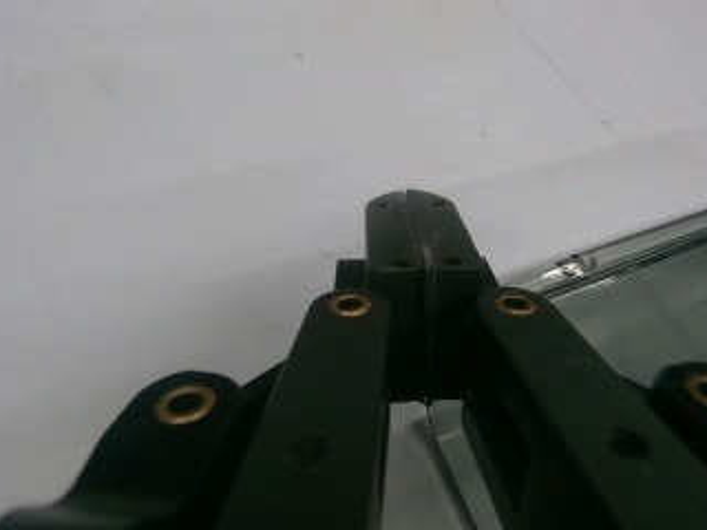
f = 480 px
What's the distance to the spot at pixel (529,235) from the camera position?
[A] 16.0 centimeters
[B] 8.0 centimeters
[A]
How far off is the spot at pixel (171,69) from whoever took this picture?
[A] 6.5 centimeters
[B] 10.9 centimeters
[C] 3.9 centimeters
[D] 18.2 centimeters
[D]
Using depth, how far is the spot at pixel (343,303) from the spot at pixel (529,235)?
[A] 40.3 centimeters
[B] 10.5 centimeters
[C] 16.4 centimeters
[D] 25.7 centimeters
[B]
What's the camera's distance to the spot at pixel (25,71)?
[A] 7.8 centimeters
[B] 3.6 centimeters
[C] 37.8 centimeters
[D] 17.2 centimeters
[D]
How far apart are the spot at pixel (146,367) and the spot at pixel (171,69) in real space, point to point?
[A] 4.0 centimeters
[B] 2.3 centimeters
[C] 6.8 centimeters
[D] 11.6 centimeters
[D]
